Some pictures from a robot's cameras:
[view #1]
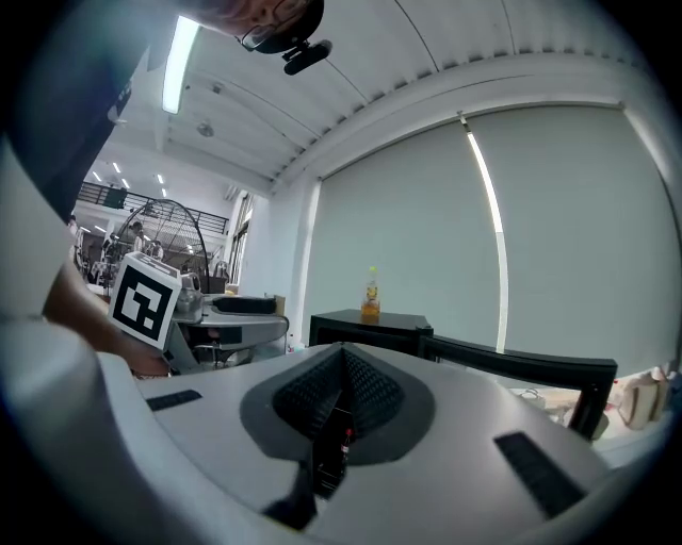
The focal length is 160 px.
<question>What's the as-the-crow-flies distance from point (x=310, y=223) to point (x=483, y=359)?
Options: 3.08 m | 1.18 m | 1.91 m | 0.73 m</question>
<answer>1.91 m</answer>
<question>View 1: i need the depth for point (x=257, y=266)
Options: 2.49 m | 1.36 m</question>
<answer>2.49 m</answer>
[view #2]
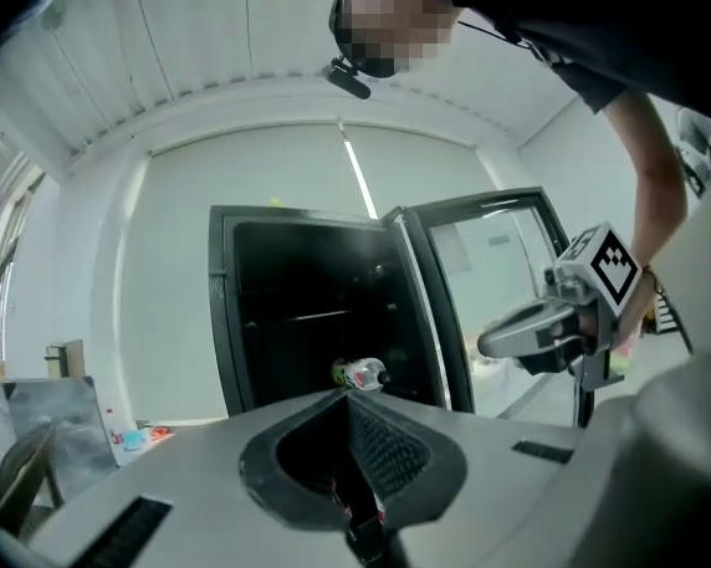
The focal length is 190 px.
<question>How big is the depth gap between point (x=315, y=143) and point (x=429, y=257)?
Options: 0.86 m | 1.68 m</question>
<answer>0.86 m</answer>
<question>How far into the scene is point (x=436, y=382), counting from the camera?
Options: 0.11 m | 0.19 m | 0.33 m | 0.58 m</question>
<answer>0.33 m</answer>
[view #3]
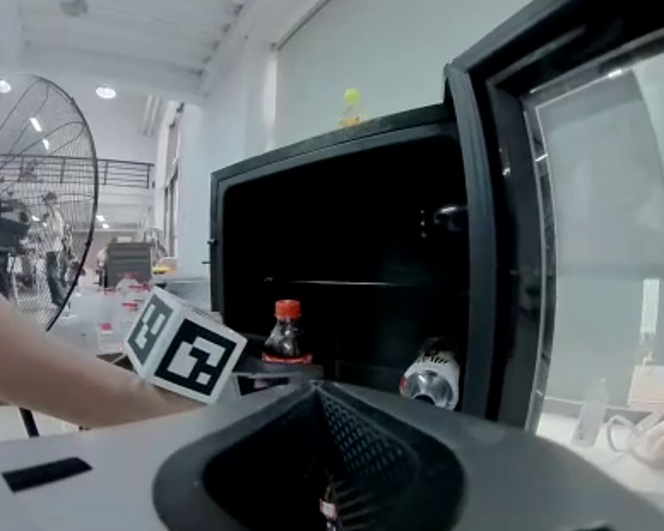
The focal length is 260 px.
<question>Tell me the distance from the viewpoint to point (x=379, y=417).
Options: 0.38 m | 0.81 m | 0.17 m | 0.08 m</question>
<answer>0.08 m</answer>
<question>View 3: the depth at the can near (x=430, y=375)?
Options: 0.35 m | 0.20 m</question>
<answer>0.35 m</answer>
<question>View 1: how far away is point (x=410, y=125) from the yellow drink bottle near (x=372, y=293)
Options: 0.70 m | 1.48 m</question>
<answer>1.48 m</answer>
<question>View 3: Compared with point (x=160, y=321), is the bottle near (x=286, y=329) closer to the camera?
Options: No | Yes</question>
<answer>No</answer>
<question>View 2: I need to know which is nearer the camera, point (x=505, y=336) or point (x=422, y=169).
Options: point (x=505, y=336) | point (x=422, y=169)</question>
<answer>point (x=505, y=336)</answer>
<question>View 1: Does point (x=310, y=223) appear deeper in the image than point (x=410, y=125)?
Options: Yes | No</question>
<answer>Yes</answer>
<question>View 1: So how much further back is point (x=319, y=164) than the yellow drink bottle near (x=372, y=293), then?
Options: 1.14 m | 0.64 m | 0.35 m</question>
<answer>1.14 m</answer>
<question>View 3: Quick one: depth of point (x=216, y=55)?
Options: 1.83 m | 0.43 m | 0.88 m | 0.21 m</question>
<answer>1.83 m</answer>
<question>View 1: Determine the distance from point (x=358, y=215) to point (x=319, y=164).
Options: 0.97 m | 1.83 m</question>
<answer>0.97 m</answer>
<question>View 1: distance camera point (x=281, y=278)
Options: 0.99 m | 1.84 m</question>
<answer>1.84 m</answer>
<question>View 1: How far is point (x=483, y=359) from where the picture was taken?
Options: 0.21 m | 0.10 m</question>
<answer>0.21 m</answer>
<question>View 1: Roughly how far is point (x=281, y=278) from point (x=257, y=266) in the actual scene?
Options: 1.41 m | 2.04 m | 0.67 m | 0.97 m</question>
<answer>0.97 m</answer>
